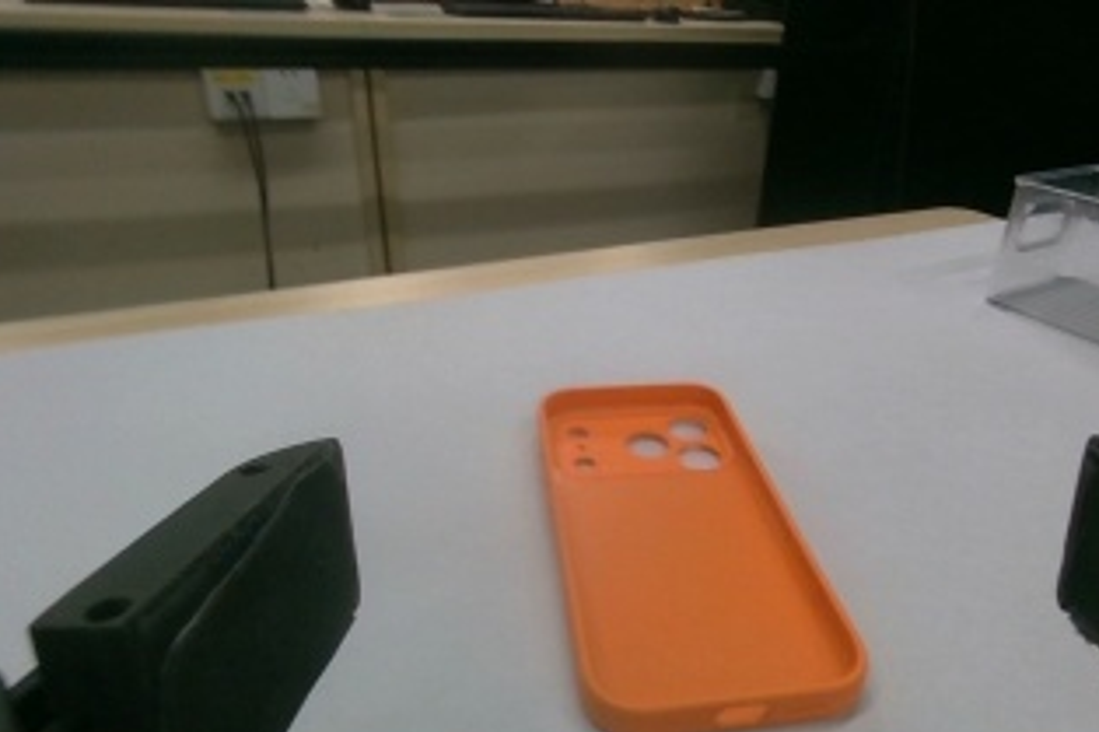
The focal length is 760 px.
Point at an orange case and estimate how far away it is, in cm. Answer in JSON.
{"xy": [715, 639], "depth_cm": 20.7}
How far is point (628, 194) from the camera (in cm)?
169.4
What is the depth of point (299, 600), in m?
0.076
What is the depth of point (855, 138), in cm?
139.5
